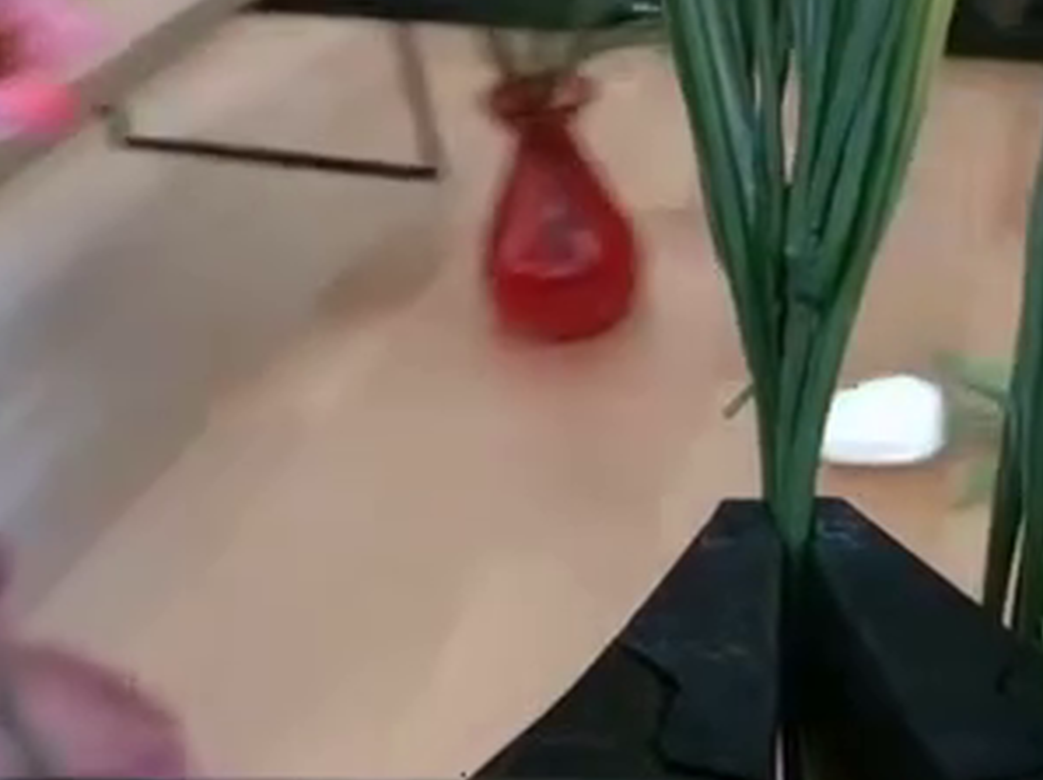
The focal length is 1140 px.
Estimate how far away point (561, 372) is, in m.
0.46
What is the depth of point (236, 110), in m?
0.67
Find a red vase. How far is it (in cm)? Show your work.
Location: (558, 236)
Opposite edges: (551, 86), (566, 337)
Size in the image = √((566 − 551)² + (337 − 86)²) = 251 px
True size ≈ 10.2 cm
Depth = focal length × true size / size in the image = 1140 × 10.2 / 251 = 46.3 cm
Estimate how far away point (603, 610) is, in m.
0.37
